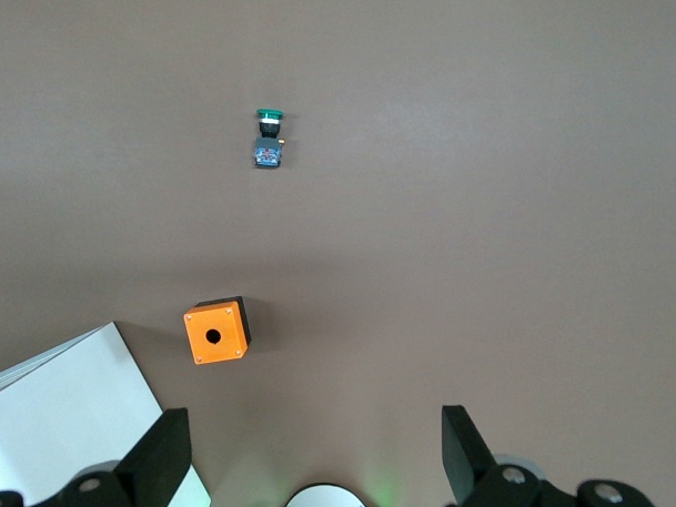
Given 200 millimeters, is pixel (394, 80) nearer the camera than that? nope
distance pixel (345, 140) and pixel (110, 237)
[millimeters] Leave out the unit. 389
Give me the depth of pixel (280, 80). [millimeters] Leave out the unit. 617
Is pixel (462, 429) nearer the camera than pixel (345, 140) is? yep
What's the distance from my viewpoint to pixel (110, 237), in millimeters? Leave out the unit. 662
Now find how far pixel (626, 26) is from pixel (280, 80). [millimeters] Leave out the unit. 492
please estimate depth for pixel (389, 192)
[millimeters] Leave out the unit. 641
